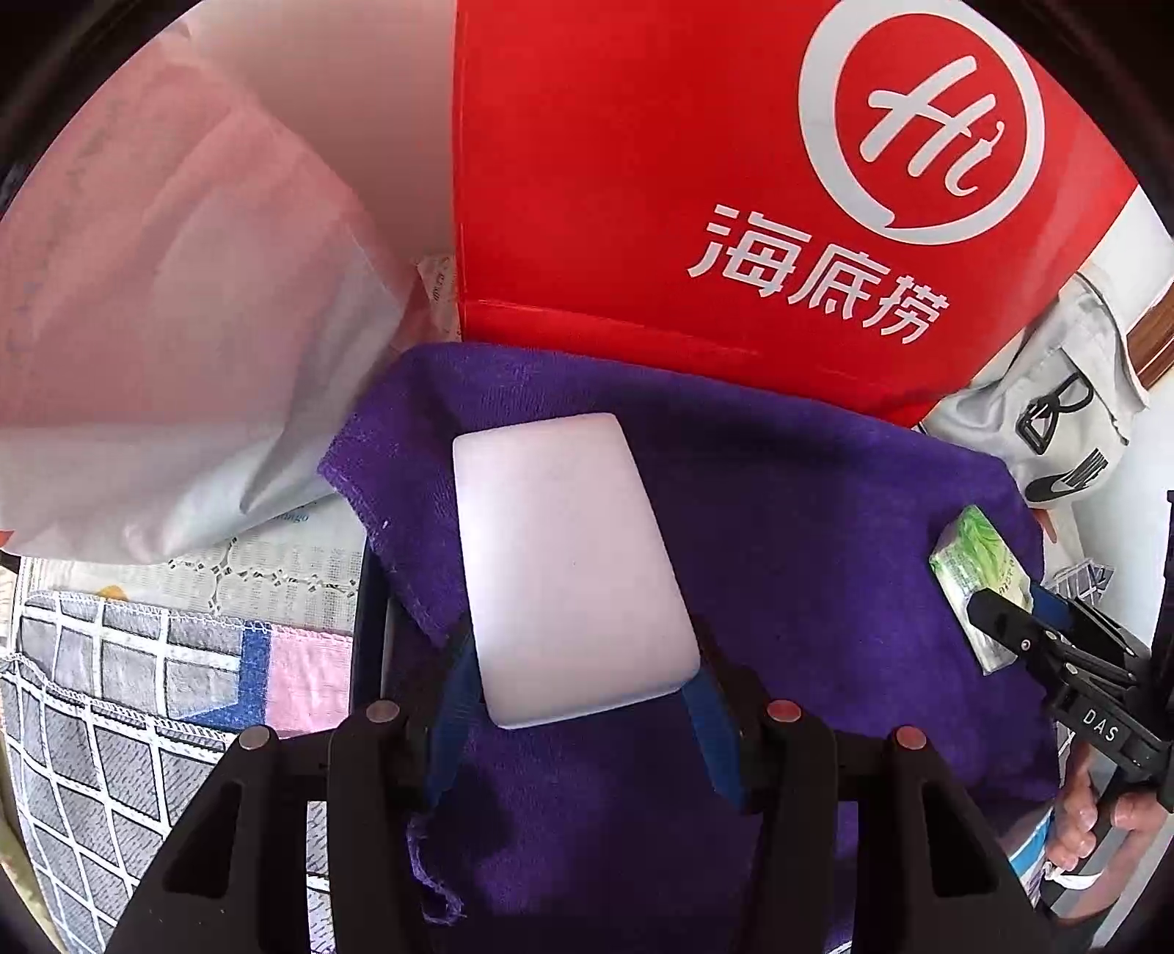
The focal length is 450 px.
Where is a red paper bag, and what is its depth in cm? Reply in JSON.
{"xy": [733, 183], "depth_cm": 8.5}
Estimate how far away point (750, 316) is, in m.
0.128
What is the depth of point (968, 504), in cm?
18.4
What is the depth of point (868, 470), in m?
0.176
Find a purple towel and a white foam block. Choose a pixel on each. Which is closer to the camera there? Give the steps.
Purple towel: pixel (808, 529), depth ≈ 17.2 cm
White foam block: pixel (565, 563), depth ≈ 10.6 cm
Depths: 10.6 < 17.2
Closer to the camera: white foam block
